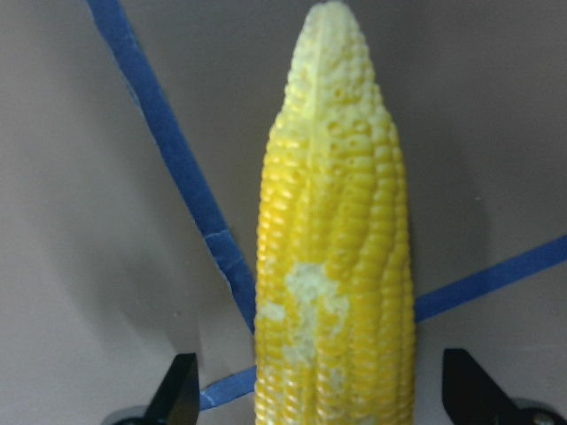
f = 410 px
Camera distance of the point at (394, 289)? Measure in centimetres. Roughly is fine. ~12 cm
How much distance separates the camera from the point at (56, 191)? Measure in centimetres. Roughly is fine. ~14 cm
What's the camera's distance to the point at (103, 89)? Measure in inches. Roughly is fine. ~5 in
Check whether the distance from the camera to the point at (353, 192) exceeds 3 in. yes
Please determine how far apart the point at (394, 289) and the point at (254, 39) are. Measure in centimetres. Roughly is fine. ~9 cm
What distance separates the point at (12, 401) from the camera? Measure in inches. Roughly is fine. ~6 in
